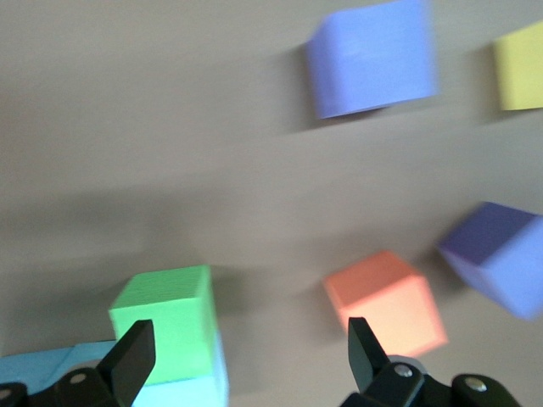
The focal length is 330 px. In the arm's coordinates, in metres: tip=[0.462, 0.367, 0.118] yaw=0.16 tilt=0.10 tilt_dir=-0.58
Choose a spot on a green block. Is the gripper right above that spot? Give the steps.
Green block: pixel (174, 298)
Where the gripper would land: (248, 248)
Offset right in the image ≈ -0.052 m
Offset up in the image ≈ -0.017 m
Image right, in the arm's axes = (cos(yaw), sin(yaw)) = (cos(0.16), sin(0.16)) = (0.987, 0.159)
Image up, in the arm's axes = (-sin(yaw), cos(yaw)) = (-0.159, 0.987)
Move = offset right · image right + offset up · image up = -0.052 · (0.987, 0.159) + (-0.017) · (-0.159, 0.987) = (-0.049, -0.025) m
Target = tip + move = (0.462, 0.367) + (-0.049, -0.025) = (0.413, 0.342) m
Distance to move = √((-0.049)² + (-0.025)²) = 0.055 m
Lined up (within 0.02 m)? 0.055 ≥ 0.02, so no
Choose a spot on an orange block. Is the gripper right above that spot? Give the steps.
Orange block: pixel (383, 290)
Where the gripper would land: (248, 248)
Offset right in the image ≈ 0.097 m
Offset up in the image ≈ -0.018 m
Image right, in the arm's axes = (cos(yaw), sin(yaw)) = (cos(0.16), sin(0.16)) = (0.987, 0.159)
Image up, in the arm's axes = (-sin(yaw), cos(yaw)) = (-0.159, 0.987)
Move = offset right · image right + offset up · image up = 0.097 · (0.987, 0.159) + (-0.018) · (-0.159, 0.987) = (0.099, -0.002) m
Target = tip + move = (0.462, 0.367) + (0.099, -0.002) = (0.561, 0.365) m
Distance to move = √(0.099² + (-0.002)²) = 0.099 m
Lined up (within 0.02 m)? 0.099 ≥ 0.02, so no
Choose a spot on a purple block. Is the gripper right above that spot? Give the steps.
Purple block: pixel (495, 250)
Where the gripper would land: (248, 248)
Offset right in the image ≈ 0.185 m
Offset up in the image ≈ 0.008 m
Image right, in the arm's axes = (cos(yaw), sin(yaw)) = (cos(0.16), sin(0.16)) = (0.987, 0.159)
Image up, in the arm's axes = (-sin(yaw), cos(yaw)) = (-0.159, 0.987)
Move = offset right · image right + offset up · image up = 0.185 · (0.987, 0.159) + 0.008 · (-0.159, 0.987) = (0.181, 0.037) m
Target = tip + move = (0.462, 0.367) + (0.181, 0.037) = (0.643, 0.404) m
Distance to move = √(0.181² + 0.037²) = 0.185 m
Lined up (within 0.02 m)? 0.185 ≥ 0.02, so no
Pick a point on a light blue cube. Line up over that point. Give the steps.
Light blue cube: pixel (370, 54)
Where the gripper would land: (248, 248)
Offset right in the image ≈ 0.080 m
Offset up in the image ≈ 0.143 m
Image right, in the arm's axes = (cos(yaw), sin(yaw)) = (cos(0.16), sin(0.16)) = (0.987, 0.159)
Image up, in the arm's axes = (-sin(yaw), cos(yaw)) = (-0.159, 0.987)
Move = offset right · image right + offset up · image up = 0.080 · (0.987, 0.159) + 0.143 · (-0.159, 0.987) = (0.056, 0.154) m
Target = tip + move = (0.462, 0.367) + (0.056, 0.154) = (0.518, 0.521) m
Distance to move = √(0.056² + 0.154²) = 0.164 m
Lined up before the move (within 0.02 m)? 0.164 ≥ 0.02, so no
